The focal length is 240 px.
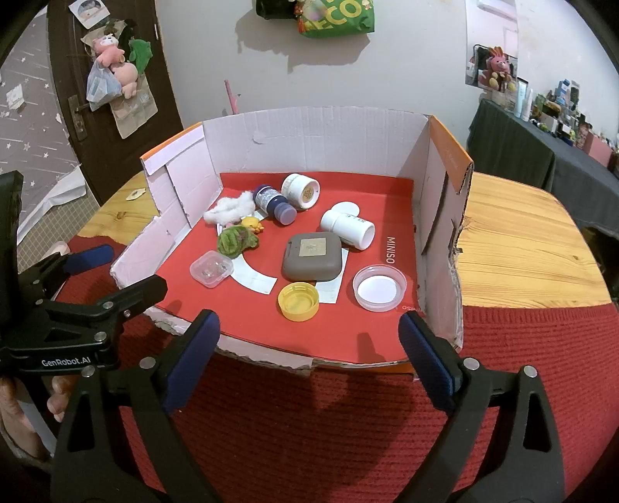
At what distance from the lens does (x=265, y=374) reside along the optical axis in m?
0.145

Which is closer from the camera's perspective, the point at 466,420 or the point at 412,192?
the point at 466,420

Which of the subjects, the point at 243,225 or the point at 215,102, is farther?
the point at 215,102

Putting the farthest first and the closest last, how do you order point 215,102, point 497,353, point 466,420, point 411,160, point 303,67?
point 215,102, point 303,67, point 411,160, point 497,353, point 466,420

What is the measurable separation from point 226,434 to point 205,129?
0.314 metres

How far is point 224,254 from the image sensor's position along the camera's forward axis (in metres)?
0.212

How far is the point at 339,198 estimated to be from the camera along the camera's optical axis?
0.269 m

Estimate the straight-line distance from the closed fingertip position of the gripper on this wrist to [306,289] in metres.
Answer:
0.048

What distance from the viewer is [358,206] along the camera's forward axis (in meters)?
0.255

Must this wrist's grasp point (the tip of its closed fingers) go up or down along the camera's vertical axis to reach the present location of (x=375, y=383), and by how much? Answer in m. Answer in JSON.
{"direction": "down", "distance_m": 0.051}

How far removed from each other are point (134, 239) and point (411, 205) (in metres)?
0.295

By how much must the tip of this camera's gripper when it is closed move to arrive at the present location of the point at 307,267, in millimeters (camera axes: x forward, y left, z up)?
(54, 0, 21)

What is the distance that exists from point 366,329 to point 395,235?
103 millimetres

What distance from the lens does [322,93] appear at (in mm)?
1011

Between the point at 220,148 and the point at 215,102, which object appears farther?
the point at 215,102

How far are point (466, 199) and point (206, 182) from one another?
28.6 cm

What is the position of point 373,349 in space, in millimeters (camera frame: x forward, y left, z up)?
(143, -44, -68)

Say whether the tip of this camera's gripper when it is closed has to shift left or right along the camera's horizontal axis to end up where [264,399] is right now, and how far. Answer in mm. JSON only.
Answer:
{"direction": "left", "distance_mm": 29}

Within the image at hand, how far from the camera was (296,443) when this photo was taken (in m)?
0.109

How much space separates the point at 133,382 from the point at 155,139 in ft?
5.185

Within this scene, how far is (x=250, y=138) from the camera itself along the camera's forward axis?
25.7 centimetres

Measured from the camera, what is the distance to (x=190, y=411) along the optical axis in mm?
125

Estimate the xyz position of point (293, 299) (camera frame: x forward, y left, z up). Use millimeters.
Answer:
(177, 10, -39)

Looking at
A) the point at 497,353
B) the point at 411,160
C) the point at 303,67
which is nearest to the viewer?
the point at 497,353

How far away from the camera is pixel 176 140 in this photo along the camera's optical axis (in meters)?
0.217

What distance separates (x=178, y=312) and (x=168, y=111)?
5.155ft

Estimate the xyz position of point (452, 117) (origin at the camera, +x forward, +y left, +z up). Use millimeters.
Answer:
(887, -719, 645)
